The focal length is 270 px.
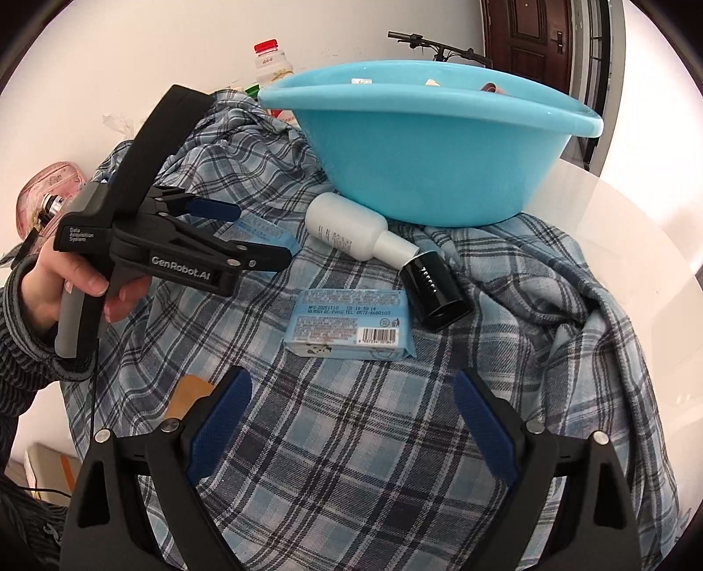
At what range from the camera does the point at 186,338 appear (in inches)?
7.91

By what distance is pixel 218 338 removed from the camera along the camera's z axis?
0.645 ft

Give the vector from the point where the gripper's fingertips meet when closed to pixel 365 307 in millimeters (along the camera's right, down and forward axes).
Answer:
(8, -29, 36)

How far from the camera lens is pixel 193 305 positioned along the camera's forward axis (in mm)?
220

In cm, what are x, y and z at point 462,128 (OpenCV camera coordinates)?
(5.7, -8.5, 11.0)

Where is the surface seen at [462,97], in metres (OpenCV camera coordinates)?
(0.047, -0.083, 0.084)

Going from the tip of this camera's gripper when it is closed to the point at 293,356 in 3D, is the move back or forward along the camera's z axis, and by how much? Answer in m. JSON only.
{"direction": "forward", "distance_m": 0.047}

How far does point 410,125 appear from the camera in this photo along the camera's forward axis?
118 millimetres

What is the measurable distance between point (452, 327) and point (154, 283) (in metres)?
0.28

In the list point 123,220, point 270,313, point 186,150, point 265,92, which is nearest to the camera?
point 123,220

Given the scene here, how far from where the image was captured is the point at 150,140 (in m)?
0.09

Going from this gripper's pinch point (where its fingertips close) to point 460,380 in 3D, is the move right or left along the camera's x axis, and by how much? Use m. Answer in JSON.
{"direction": "right", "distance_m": 0.045}

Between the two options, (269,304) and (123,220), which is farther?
(269,304)

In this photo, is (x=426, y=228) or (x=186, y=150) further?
(x=186, y=150)

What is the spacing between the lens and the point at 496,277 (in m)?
0.15

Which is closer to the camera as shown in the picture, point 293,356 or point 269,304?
point 293,356

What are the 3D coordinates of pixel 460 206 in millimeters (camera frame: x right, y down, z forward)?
(77, -61, 171)

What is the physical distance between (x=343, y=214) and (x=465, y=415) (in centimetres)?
15.6

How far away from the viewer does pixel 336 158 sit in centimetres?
17.9

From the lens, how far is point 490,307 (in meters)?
0.14

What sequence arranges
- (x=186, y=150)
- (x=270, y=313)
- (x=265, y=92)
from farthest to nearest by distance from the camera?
1. (x=186, y=150)
2. (x=270, y=313)
3. (x=265, y=92)

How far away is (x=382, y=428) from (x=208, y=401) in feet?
0.33

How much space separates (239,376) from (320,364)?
7.7cm

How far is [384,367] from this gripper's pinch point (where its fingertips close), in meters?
0.04

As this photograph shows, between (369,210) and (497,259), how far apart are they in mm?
99

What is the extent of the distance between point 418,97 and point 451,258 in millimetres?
114

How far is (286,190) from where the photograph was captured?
29.7cm
